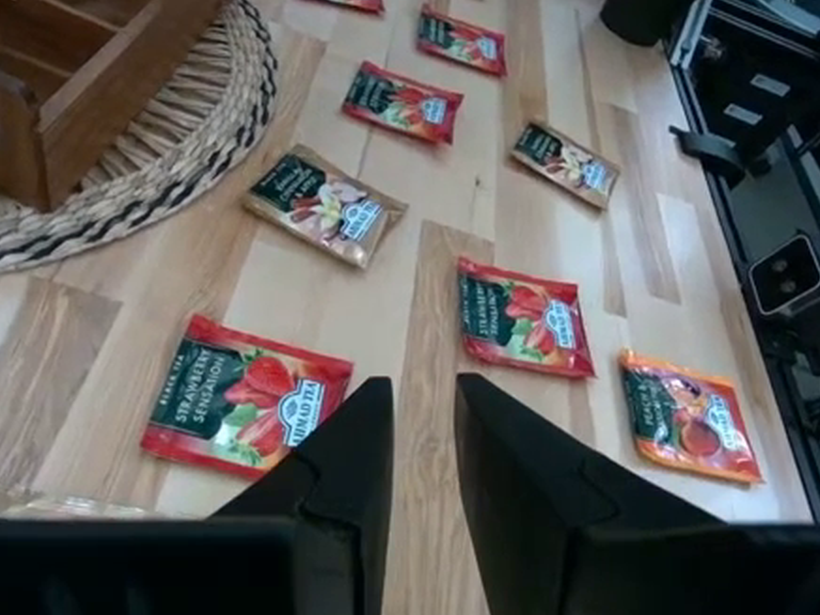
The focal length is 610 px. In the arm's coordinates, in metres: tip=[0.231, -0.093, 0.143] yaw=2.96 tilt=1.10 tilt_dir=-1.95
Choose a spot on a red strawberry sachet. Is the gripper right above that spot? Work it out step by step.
Red strawberry sachet: pixel (252, 390)
Where the gripper would land: (253, 609)
Gap right in the image ≈ -0.012 m
Gap up in the image ≈ 0.083 m
Image right, in the arm's axes = (cos(yaw), sin(yaw)) = (cos(2.96), sin(2.96)) = (-0.984, 0.181)
Image up, in the arm's axes = (-sin(yaw), cos(yaw)) = (-0.181, -0.984)
Move = gap right × image right + gap up × image up = -0.012 × (-0.984, 0.181) + 0.083 × (-0.181, -0.984) = (-0.003, -0.084) m
Target = tip + move = (0.231, -0.093) + (-0.003, -0.084) = (0.228, -0.177) m
Distance to move = √((-0.003)² + (-0.084)²) = 0.084 m
Lined up (within 0.02 m)? 0.084 ≥ 0.02, so no
